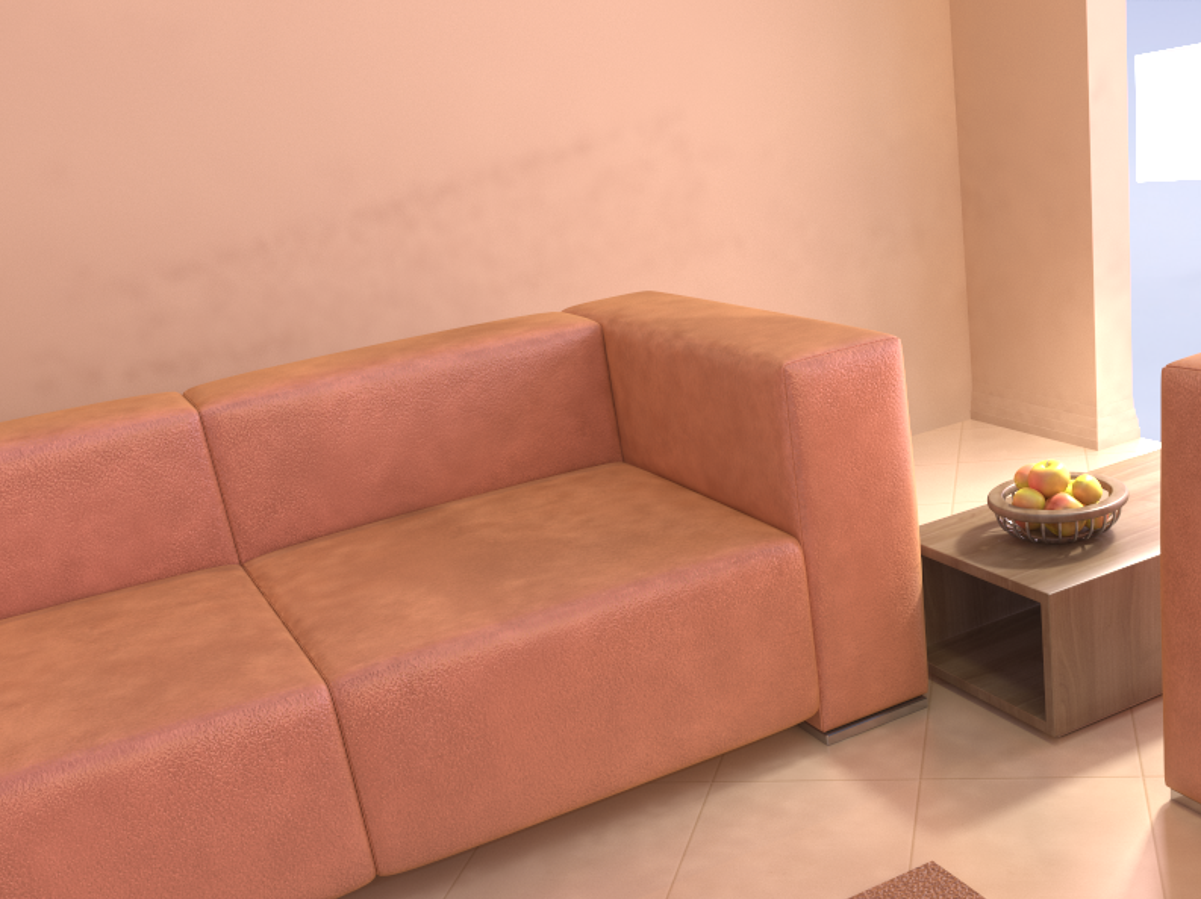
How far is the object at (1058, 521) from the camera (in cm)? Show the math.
Edges: (988, 506), (1127, 501)
Real span ≈ 23.9 cm
Span in the image = √((1127 - 988)² + (506 - 501)²) = 139 px
Focal length ≈ 1340 px
Distance = focal length · real span / span in the image = 1340 · 23.9 / 139 = 230.4 cm
